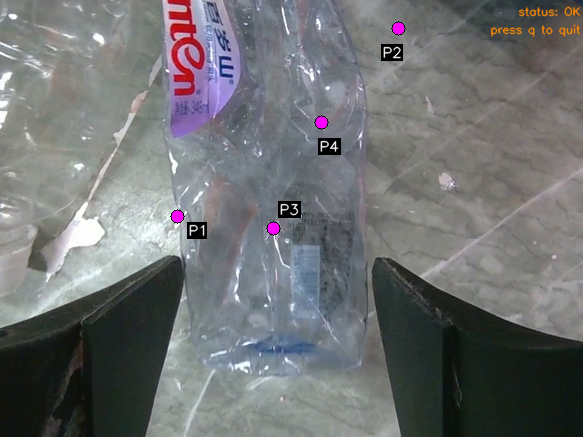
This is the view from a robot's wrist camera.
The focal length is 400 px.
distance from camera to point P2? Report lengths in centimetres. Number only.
14.4

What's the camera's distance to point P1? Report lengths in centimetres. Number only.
15.8

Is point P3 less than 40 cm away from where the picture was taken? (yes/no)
Yes.

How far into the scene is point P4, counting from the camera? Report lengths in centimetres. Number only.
14.8

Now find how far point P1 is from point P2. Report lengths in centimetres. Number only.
11.0

